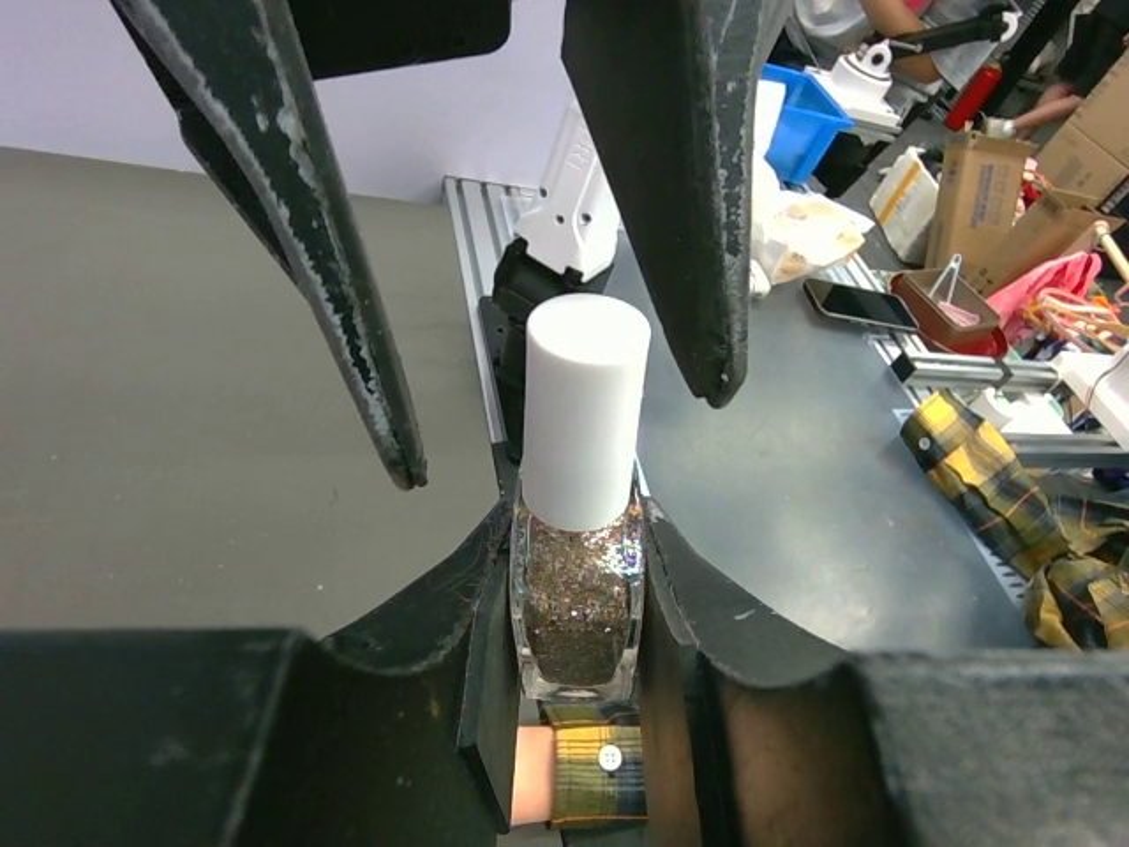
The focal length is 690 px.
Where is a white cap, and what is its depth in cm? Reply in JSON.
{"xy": [590, 339], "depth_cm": 8.1}
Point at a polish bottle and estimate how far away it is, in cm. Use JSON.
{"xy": [577, 503], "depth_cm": 9.4}
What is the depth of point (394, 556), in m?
0.48
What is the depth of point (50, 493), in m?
0.44
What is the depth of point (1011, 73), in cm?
400.2
